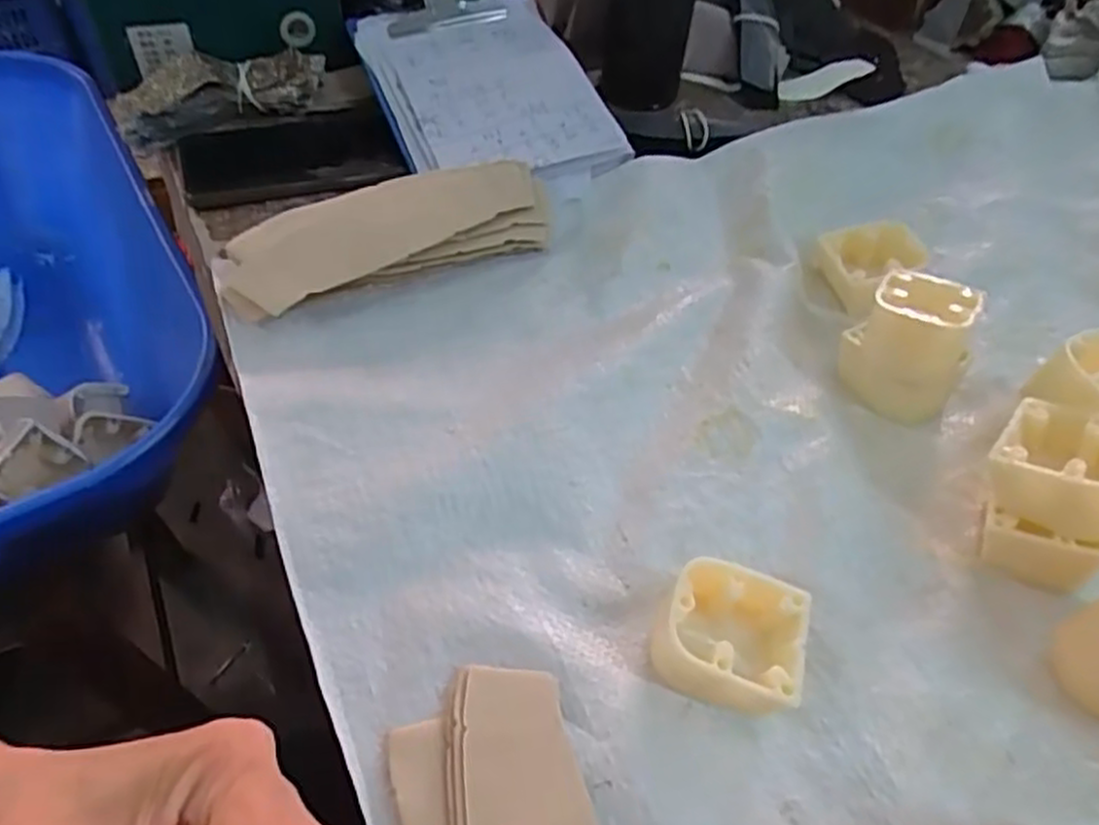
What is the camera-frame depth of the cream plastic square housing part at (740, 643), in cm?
31.6
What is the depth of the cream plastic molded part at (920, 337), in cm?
40.6
